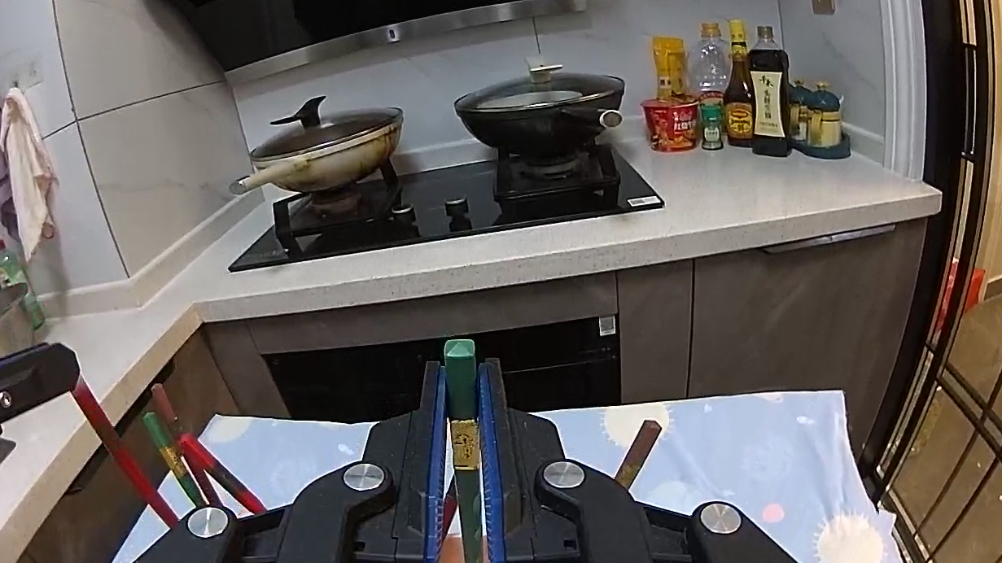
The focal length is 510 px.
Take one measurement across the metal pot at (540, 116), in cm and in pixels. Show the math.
Physical size ≈ 17.2 cm
Opposite edges: (535, 159), (541, 64)
Size in pixels = √((541 - 535)² + (159 - 64)²) = 95 px
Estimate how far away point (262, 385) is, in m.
0.841
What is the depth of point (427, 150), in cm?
124.3
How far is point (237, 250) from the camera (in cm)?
96.1
